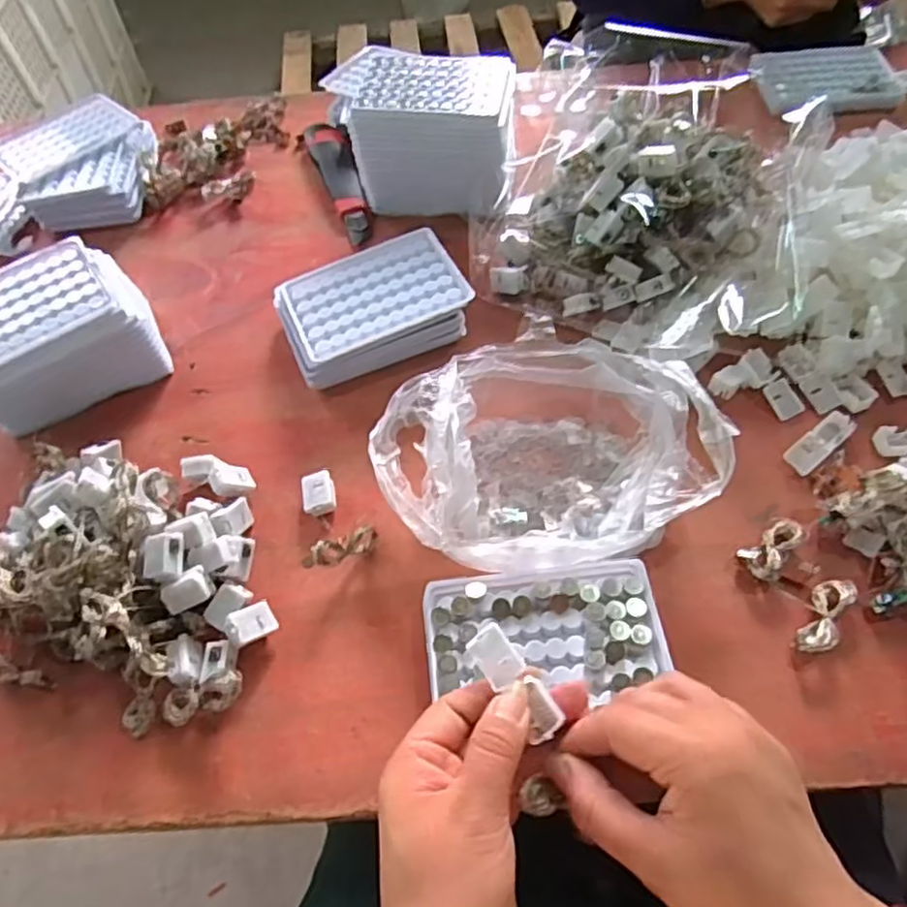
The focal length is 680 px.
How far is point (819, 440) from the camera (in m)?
0.453
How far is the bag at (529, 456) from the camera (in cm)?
43.8
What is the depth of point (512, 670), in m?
0.310
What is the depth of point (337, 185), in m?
0.634
